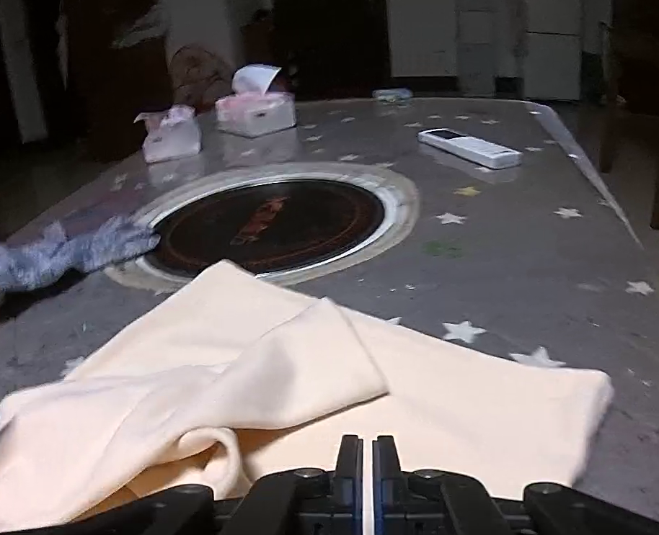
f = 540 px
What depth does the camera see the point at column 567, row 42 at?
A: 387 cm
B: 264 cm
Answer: A
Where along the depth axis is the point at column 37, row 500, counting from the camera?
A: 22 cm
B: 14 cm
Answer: A
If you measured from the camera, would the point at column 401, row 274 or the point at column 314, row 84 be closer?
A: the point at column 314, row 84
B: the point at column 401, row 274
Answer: B
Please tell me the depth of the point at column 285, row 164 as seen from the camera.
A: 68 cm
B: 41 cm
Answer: A
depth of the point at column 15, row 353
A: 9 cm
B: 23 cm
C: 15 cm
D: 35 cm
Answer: D
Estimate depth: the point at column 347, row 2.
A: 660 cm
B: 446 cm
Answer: B
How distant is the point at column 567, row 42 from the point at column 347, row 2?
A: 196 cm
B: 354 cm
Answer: A
